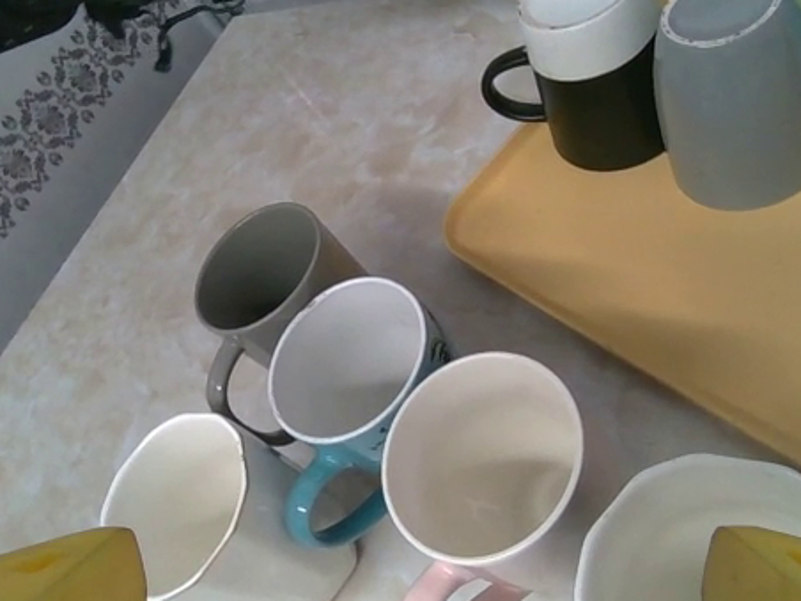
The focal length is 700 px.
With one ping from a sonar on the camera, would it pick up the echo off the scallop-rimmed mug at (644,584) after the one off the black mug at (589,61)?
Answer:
no
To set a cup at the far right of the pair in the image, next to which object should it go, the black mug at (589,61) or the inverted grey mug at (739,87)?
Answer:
the inverted grey mug
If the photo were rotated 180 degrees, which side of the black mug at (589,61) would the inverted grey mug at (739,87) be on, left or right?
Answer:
left
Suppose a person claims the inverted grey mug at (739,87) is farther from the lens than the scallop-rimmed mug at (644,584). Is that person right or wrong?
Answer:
right
